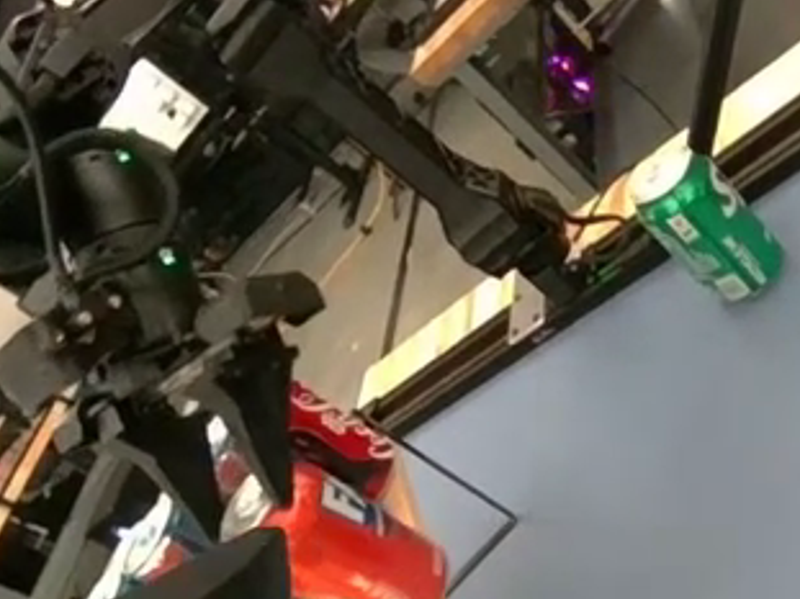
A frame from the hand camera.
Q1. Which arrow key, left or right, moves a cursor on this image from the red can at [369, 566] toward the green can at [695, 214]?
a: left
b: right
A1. b

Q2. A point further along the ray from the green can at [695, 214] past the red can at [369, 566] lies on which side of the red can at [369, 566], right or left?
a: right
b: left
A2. b

